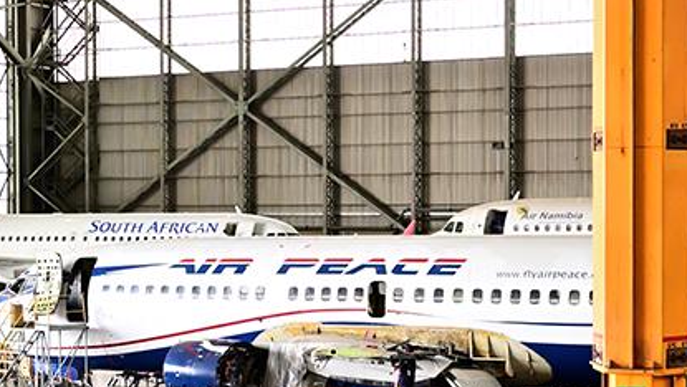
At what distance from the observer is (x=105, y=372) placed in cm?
3619

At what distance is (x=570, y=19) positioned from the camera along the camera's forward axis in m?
57.9

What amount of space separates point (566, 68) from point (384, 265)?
97.3ft

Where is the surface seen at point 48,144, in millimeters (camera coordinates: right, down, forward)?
(-14927, -2466, 71988)

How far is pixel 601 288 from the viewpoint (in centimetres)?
1000

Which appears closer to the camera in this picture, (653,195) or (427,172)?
(653,195)

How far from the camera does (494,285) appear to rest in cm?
2914

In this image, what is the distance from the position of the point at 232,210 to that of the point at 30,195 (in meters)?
11.8

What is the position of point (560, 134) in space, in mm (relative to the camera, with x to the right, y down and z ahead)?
(8911, -2407, 58625)

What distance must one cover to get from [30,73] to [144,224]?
17.7m

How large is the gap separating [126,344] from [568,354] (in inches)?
395

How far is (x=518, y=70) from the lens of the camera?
59.2 metres

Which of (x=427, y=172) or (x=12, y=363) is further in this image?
(x=427, y=172)

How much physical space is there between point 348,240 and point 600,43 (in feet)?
73.3

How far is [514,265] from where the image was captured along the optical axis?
95.8ft

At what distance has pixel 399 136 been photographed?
62104 mm

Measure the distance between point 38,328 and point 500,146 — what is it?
31.0m

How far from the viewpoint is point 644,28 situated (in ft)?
32.6

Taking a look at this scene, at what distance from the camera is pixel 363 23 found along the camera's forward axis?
205ft

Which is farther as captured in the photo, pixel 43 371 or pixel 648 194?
pixel 43 371

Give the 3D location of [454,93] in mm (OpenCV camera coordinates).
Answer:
(4729, -4264, 60868)

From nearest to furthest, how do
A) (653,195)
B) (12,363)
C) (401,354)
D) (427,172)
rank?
1. (653,195)
2. (401,354)
3. (12,363)
4. (427,172)

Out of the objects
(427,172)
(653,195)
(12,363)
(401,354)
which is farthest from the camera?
(427,172)
